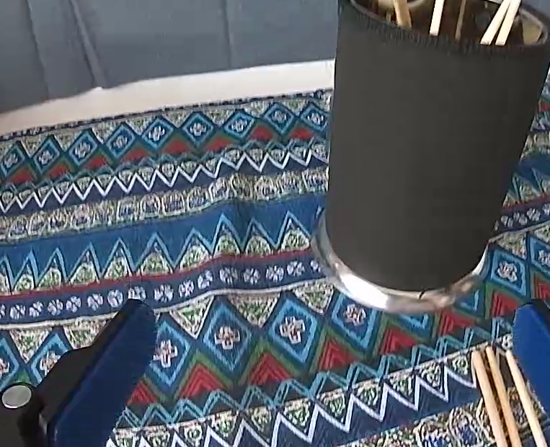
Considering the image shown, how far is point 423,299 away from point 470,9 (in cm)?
17.1

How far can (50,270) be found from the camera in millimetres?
277

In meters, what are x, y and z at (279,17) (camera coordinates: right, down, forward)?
(0.001, -0.210, 0.423)

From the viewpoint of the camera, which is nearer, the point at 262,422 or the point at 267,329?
the point at 262,422

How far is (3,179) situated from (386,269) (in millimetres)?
326

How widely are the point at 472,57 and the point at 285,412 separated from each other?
184 millimetres

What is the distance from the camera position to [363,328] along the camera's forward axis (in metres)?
0.244

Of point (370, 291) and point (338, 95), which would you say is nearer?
point (338, 95)

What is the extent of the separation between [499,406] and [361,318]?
0.308ft

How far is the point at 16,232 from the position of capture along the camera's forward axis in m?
0.302

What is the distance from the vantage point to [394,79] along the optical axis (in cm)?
16.6

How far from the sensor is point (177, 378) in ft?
0.741

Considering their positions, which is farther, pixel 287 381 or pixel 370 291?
pixel 370 291

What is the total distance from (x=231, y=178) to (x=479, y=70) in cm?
21.3

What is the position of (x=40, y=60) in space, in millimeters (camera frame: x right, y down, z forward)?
(-256, -163, 403)

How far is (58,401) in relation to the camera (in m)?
0.074

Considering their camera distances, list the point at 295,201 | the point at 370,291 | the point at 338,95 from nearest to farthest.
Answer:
1. the point at 338,95
2. the point at 370,291
3. the point at 295,201

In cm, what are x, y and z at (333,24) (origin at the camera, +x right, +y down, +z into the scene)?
(5.9, -21.1, 43.8)

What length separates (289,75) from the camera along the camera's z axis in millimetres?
465

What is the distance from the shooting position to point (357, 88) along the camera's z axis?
184mm

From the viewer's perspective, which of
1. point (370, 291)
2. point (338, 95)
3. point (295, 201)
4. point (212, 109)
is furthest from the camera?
point (212, 109)

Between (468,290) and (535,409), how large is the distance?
0.088 metres

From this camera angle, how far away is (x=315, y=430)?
204 mm
